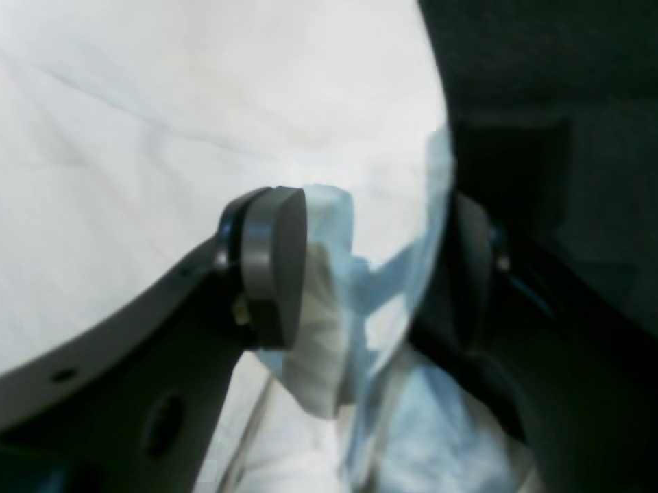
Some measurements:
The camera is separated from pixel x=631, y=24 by 9.1cm.
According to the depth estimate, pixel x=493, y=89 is 10.8cm from the camera.
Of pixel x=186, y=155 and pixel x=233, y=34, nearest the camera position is pixel x=233, y=34.
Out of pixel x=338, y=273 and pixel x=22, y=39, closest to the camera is pixel x=338, y=273.
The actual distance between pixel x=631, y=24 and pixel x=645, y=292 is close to 8.1cm.
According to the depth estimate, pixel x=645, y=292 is 11.2cm from the camera.
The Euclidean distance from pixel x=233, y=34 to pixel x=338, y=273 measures 8.7cm.
